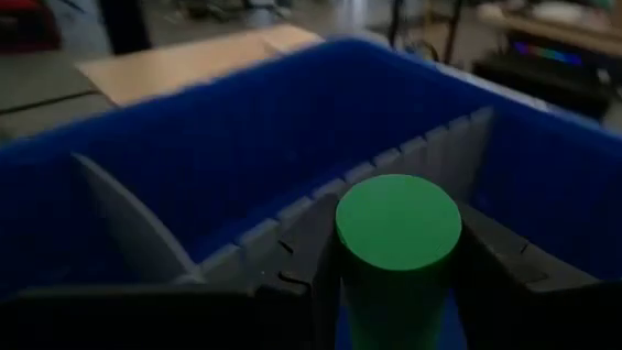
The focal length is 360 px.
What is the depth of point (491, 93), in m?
0.385
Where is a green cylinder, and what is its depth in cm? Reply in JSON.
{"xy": [397, 214], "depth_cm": 9.0}
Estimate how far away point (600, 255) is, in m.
0.355
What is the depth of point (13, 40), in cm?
262.6
